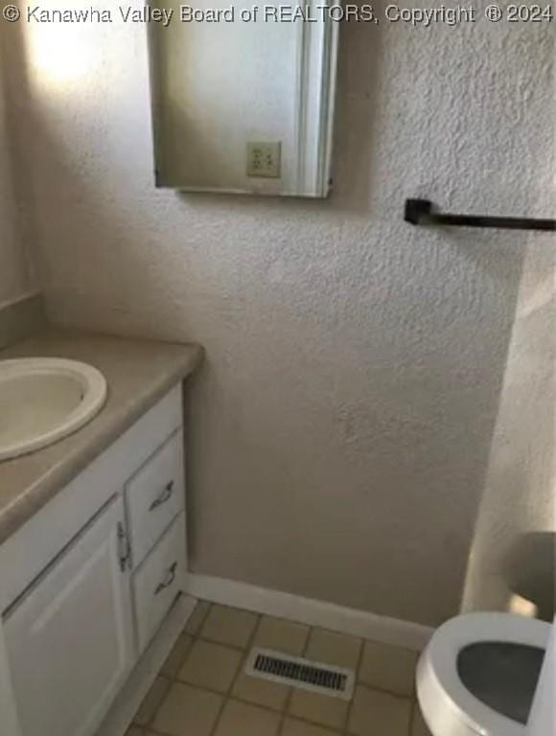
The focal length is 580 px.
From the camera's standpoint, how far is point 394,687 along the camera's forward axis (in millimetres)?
1518

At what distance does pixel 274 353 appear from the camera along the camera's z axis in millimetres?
1438

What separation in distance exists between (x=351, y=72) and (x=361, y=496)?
0.99m

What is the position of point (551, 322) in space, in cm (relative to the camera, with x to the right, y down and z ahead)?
(57, -10, 122)

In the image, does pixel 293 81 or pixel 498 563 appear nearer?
pixel 293 81

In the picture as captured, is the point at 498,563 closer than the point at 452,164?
No

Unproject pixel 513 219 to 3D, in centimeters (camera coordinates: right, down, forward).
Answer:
(46, -29, 114)

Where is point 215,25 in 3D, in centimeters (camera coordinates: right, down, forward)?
(-13, -70, 119)

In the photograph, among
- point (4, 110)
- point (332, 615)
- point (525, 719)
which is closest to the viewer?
point (525, 719)

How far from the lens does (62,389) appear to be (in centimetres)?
133

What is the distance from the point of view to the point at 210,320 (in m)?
1.46

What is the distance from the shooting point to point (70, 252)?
4.88 ft

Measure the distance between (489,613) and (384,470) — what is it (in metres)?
0.40

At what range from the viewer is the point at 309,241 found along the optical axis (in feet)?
4.33

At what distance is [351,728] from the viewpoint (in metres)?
1.41

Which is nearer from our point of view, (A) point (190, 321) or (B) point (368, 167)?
(B) point (368, 167)

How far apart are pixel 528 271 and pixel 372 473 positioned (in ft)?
2.00

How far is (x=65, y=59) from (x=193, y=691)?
156cm

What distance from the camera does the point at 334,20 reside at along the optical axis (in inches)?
44.3

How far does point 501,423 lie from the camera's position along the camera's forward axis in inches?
52.8

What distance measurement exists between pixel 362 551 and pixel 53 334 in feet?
3.30

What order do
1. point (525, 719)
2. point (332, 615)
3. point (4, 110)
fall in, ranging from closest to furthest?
1. point (525, 719)
2. point (4, 110)
3. point (332, 615)

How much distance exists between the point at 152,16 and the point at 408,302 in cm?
81
